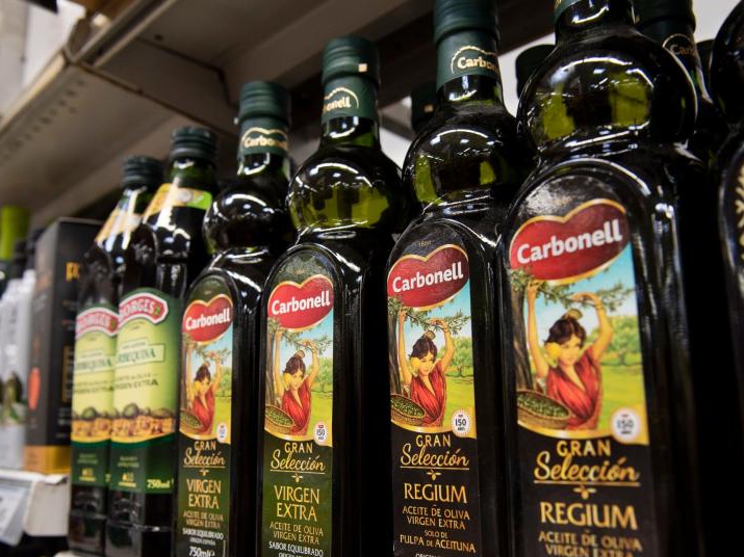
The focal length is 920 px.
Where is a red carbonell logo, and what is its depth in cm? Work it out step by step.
Pixel: (570, 242)
Endpoints: (509, 262), (627, 224)
Span in the image = √((627 − 509)² + (262 − 224)²) = 124 px
True span ≈ 5.1 cm
Depth = focal length × true span ÷ span in the image = 920 × 5.1 ÷ 124 = 37.8 cm
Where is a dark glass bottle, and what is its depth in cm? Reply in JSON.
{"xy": [231, 352], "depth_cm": 53.2}
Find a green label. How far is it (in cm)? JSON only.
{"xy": [434, 419], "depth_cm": 42.1}
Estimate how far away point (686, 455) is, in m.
0.338
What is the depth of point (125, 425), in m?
0.612
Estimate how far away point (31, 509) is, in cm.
67.3
